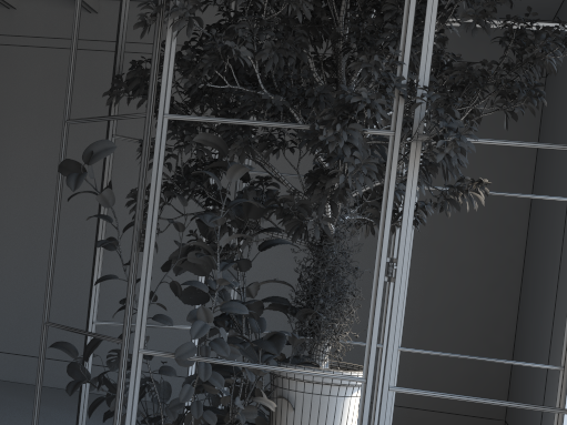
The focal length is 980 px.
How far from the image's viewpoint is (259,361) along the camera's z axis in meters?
5.03

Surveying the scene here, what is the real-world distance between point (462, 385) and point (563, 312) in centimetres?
311

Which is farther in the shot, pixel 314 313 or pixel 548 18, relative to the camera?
pixel 548 18

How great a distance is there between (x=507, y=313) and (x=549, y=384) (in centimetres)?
276

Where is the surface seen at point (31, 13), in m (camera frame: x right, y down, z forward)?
(-2.82, -2.22, 10.99)

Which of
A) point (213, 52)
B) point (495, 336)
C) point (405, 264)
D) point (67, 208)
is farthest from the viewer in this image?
point (67, 208)

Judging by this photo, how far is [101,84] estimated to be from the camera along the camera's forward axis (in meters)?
10.8

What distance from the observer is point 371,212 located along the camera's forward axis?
231 inches

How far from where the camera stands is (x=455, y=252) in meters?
10.2

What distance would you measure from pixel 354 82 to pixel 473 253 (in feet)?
16.4

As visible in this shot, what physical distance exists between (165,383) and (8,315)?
5177 millimetres

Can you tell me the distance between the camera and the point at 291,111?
5.15 m

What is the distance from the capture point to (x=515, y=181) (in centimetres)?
1019

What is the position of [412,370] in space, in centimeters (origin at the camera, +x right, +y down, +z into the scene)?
(132, 162, 1019)

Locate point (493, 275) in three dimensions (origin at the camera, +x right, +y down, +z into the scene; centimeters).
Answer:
(210, 65, 1016)

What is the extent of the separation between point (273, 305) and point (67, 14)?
6.46 meters

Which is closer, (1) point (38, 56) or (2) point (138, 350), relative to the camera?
(2) point (138, 350)

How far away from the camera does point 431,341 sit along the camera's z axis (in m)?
10.2

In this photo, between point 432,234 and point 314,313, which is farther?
point 432,234

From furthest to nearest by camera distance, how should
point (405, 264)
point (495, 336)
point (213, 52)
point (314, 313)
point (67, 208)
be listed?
point (67, 208) > point (495, 336) > point (314, 313) > point (213, 52) > point (405, 264)

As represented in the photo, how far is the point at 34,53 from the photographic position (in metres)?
11.0

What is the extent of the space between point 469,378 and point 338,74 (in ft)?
18.1

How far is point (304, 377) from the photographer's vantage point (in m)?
5.17
